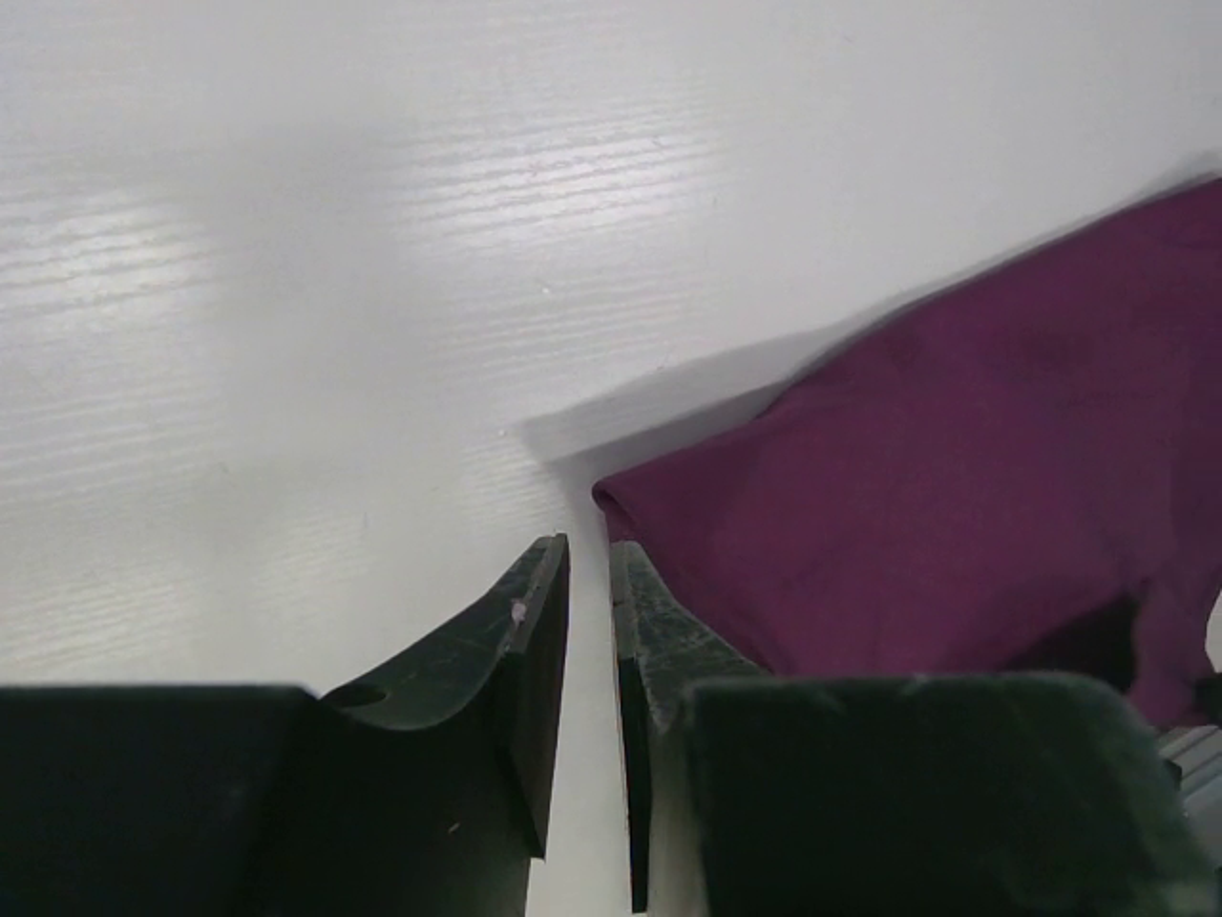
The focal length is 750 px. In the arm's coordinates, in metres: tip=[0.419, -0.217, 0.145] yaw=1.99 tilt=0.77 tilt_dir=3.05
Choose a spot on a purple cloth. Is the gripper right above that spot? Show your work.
Purple cloth: pixel (995, 469)
Spot straight below the gripper: (442, 437)
Error right in the picture: about 0.253 m
Error up in the picture: about -0.033 m
Picture right, in the arm's axes = (cos(yaw), sin(yaw)) = (cos(1.99), sin(1.99)) = (-0.407, 0.913)
Picture up, in the arm's axes = (-sin(yaw), cos(yaw)) = (-0.913, -0.407)
Move = error right * picture right + error up * picture up = 0.253 * (-0.407, 0.913) + (-0.033) * (-0.913, -0.407) = (-0.073, 0.244) m
Target = tip + move = (0.419, -0.217) + (-0.073, 0.244) = (0.346, 0.027) m
Length of the move = sqrt((-0.073)^2 + 0.244^2) = 0.255 m
Lined up (within 0.02 m)? 0.255 >= 0.02, so no
